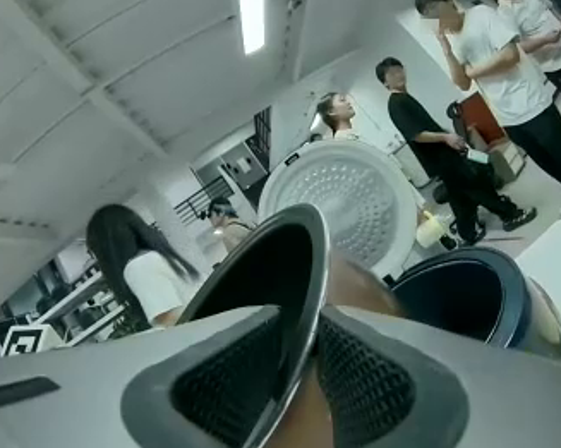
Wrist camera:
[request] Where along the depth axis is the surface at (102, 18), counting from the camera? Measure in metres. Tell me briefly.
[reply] Depth: 1.16 m.
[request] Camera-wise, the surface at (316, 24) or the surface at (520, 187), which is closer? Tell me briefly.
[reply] Closer: the surface at (520, 187)
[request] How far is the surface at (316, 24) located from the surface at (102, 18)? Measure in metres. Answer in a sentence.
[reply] That's roughly 2.36 m.
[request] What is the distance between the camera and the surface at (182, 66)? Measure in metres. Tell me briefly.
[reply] Roughly 2.04 m.
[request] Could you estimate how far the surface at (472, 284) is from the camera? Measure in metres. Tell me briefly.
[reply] Roughly 0.28 m.
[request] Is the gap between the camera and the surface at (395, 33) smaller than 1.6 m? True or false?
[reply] False
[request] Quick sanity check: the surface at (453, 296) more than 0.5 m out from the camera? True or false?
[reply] False
